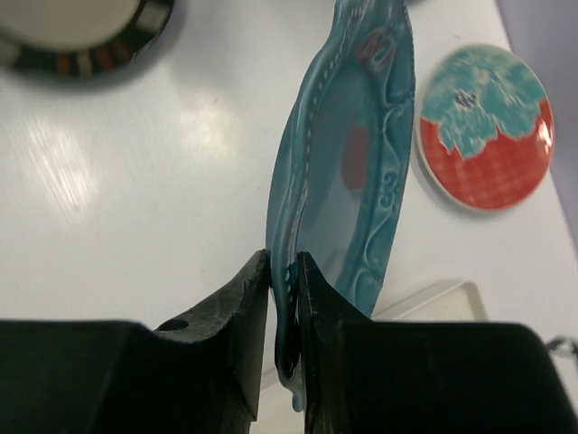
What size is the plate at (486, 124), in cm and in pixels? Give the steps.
True size ≈ 21.5 cm
Edges: (477, 210), (496, 47)
Apparent size = sqrt((496 - 477)^2 + (210 - 47)^2) = 164 px
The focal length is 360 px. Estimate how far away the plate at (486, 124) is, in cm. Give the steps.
Depth = focal length * true size / apparent size = 360 * 21.5 / 164 = 47.2 cm
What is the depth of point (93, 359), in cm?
3.2
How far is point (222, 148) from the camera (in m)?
0.387
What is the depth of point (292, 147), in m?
0.127
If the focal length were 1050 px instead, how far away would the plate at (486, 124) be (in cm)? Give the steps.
Depth = focal length * true size / apparent size = 1050 * 21.5 / 164 = 137.7 cm
